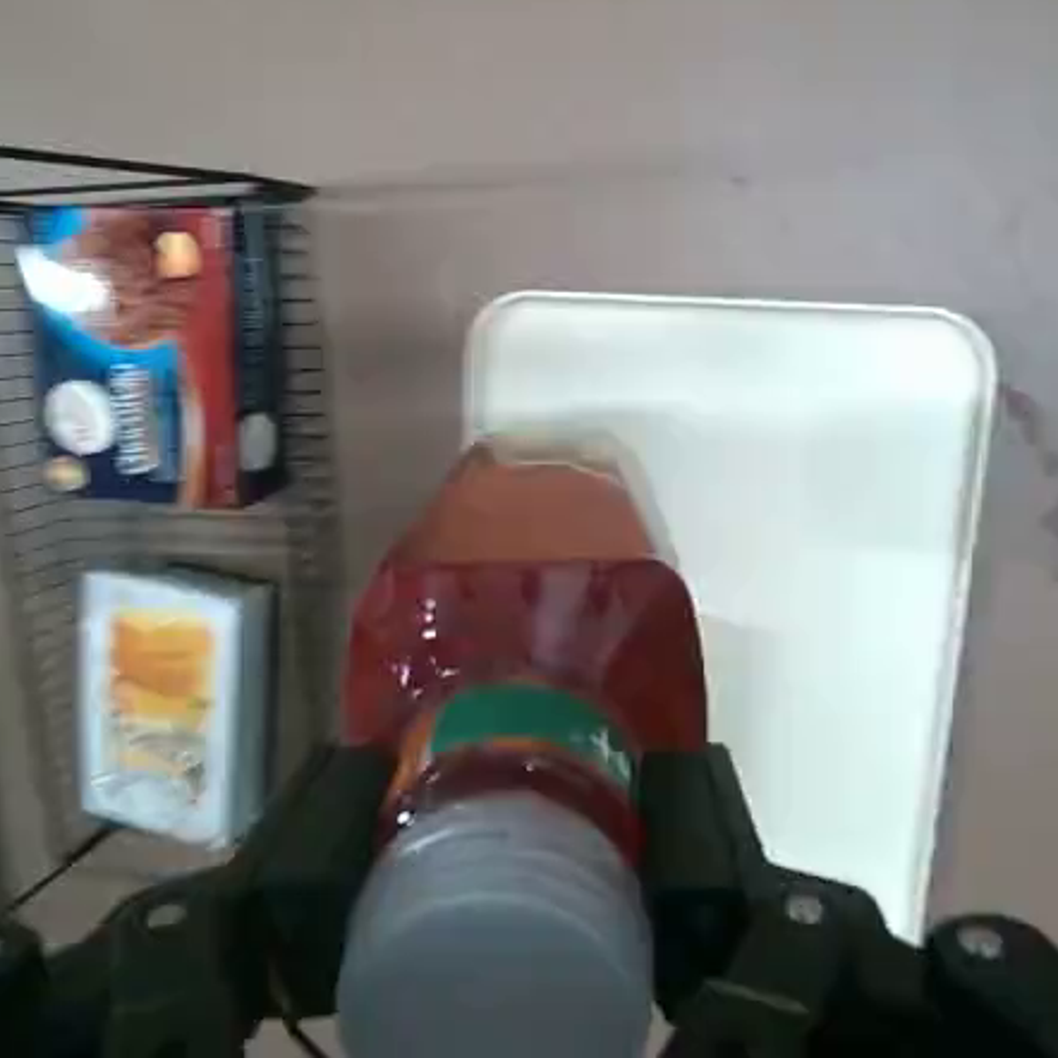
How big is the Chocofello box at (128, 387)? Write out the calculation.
Physical size ≈ 15.1 cm
Opposite edges: (124, 210), (132, 499)
Apparent size = √((132 − 124)² + (499 − 210)²) = 289 px
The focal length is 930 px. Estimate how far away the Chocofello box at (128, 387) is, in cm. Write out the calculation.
Distance = focal length × physical size ÷ apparent size = 930 × 15.1 ÷ 289 = 48.6 cm
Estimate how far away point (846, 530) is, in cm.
48.0
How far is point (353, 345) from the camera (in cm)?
51.7
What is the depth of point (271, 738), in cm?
58.3
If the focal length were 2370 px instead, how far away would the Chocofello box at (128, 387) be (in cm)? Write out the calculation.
Distance = focal length × physical size ÷ apparent size = 2370 × 15.1 ÷ 289 = 123.8 cm
